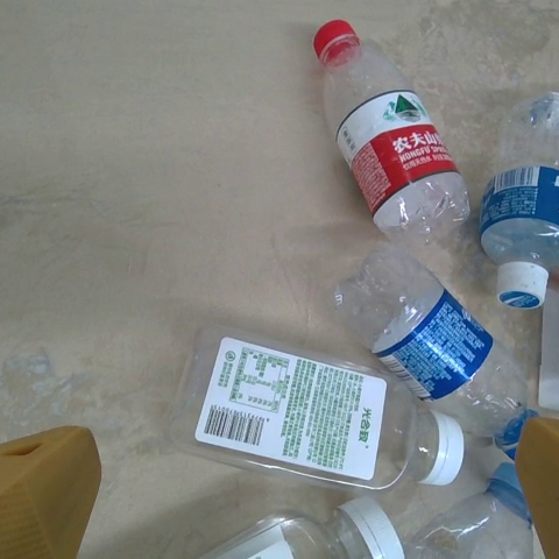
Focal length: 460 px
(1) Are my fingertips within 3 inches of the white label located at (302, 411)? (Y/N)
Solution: N.
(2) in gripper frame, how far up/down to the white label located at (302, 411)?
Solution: Down: 3.6 inches.
